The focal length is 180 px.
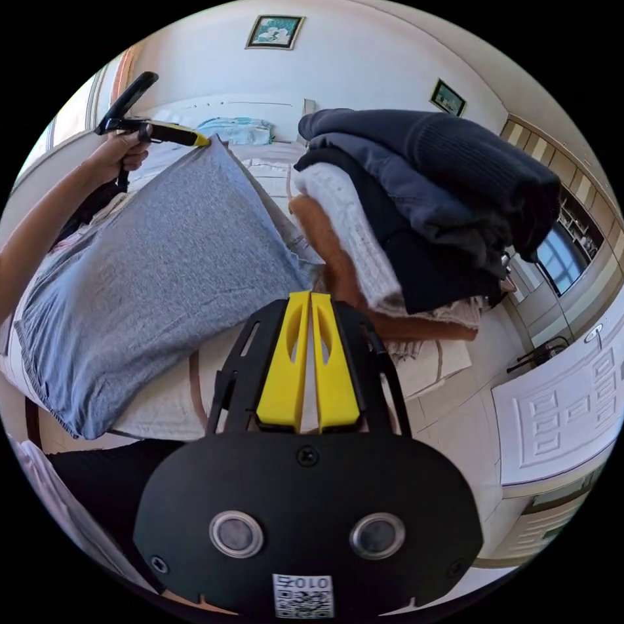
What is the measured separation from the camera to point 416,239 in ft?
0.46

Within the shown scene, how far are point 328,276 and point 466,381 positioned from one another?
5.996 feet

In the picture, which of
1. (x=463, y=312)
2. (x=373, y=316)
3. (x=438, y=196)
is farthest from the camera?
(x=463, y=312)

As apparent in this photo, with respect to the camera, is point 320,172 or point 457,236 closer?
point 457,236

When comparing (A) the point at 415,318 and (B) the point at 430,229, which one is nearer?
(B) the point at 430,229

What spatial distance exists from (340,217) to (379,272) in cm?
8.7

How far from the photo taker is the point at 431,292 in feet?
0.47

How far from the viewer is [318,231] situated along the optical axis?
0.27m

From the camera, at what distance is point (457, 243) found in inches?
4.79

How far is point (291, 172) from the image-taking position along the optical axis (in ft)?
2.54

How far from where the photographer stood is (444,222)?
106 mm

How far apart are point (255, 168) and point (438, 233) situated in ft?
3.27

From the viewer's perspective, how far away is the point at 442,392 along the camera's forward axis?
3.749ft

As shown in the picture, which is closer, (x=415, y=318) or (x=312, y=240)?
(x=415, y=318)

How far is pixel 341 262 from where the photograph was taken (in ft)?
0.73

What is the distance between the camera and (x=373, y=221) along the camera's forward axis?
16.2 cm

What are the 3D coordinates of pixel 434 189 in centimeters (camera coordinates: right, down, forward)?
(8.9, -9.0, 9.8)

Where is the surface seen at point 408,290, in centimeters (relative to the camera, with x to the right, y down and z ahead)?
(8.7, -2.0, 15.1)

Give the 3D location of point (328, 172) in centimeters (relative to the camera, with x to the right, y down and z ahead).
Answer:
(2.3, -20.5, 22.5)

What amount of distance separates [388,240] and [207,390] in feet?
0.96

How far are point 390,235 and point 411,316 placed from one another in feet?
0.38

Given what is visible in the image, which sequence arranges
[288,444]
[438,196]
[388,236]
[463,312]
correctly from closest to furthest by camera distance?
[288,444] < [438,196] < [388,236] < [463,312]

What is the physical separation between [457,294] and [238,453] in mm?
207
